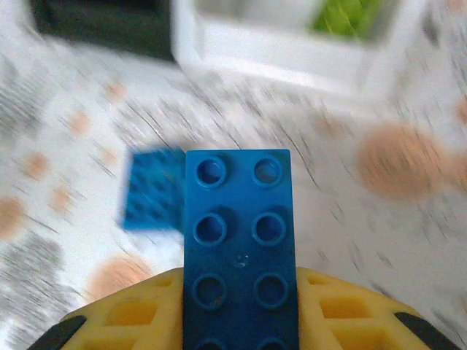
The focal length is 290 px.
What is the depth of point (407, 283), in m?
0.137
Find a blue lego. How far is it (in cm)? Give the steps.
Location: (241, 304)
Edges: (184, 249), (294, 249)
Size in the image = 294 - 184 = 110 px
True size ~ 3.0 cm
Depth = focal length * true size / size in the image = 290 * 3.0 / 110 = 7.9 cm
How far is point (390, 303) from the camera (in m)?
0.066
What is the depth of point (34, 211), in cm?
19.1
